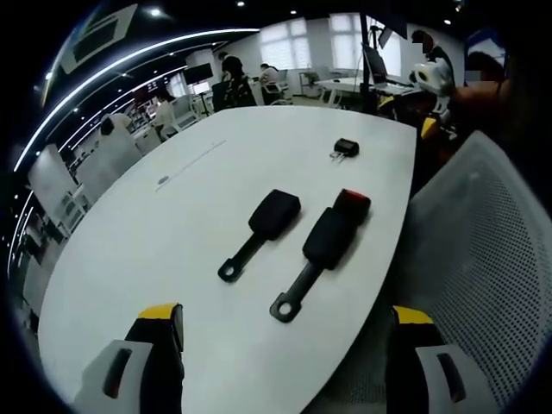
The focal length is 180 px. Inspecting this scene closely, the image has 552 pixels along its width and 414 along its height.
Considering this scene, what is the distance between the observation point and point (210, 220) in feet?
1.049

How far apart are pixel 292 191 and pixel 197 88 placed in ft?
13.545

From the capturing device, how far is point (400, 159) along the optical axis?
1.218 feet

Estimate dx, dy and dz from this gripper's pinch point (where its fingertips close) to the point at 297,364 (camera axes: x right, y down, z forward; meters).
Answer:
(0.012, 0.102, 0.040)

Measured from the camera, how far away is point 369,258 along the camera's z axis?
22.9cm

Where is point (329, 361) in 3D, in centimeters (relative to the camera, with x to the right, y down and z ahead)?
(5.0, 15.7, 15.2)

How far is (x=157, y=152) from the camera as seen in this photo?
0.689 metres

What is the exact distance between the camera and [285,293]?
21.5cm

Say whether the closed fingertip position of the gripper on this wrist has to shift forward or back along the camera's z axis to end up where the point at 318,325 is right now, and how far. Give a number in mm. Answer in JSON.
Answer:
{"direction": "forward", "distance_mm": 68}

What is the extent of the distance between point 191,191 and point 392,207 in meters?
0.429

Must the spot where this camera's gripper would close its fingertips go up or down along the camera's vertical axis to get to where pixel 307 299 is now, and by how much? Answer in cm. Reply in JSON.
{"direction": "down", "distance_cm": 3.9}

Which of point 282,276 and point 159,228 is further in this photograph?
point 159,228

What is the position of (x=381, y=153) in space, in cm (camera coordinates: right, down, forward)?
(25.0, -17.0, 39.5)

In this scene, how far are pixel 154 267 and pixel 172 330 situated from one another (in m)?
0.270

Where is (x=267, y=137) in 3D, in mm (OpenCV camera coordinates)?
(-48, -252, 520)

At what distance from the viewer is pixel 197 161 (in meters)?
0.498

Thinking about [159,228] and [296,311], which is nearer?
[296,311]

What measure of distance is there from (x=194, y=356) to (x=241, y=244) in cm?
18.4

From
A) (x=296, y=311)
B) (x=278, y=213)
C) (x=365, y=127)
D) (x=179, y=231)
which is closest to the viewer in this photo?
(x=296, y=311)

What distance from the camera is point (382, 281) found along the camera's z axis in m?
0.202

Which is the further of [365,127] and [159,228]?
[365,127]

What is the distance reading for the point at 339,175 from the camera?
1.153 ft

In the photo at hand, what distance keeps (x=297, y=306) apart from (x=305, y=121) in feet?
1.987

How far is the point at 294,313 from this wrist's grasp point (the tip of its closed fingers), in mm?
96

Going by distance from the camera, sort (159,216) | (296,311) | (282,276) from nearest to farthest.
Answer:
(296,311)
(282,276)
(159,216)

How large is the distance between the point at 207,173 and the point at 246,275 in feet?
1.025

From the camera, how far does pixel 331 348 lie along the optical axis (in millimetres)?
162
